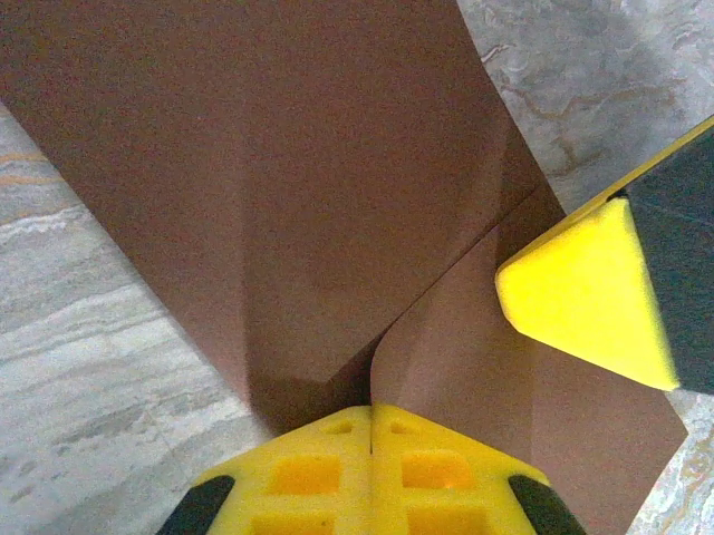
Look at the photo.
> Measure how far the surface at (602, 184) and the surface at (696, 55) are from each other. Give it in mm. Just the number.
68
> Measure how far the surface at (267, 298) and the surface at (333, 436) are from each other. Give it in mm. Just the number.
30
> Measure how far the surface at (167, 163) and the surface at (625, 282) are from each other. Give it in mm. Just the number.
85
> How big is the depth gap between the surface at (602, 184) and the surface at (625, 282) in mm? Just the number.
53
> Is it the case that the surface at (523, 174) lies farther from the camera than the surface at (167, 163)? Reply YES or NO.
YES.
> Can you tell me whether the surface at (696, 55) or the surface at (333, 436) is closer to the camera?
surface at (333, 436)
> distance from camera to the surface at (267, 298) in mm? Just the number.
88
